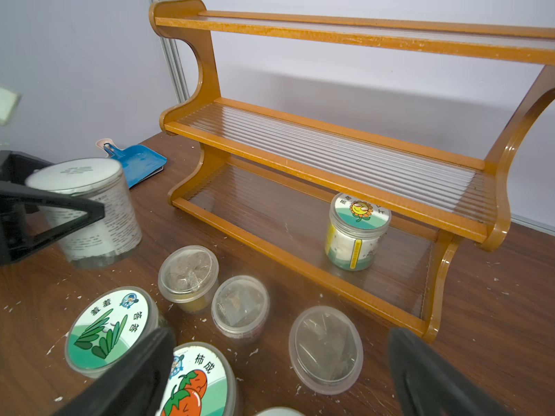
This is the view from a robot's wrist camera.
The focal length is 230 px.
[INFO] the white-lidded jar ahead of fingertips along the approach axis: 17.5 cm
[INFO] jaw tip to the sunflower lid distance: 25.1 cm
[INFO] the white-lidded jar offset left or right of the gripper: 18.9 cm left
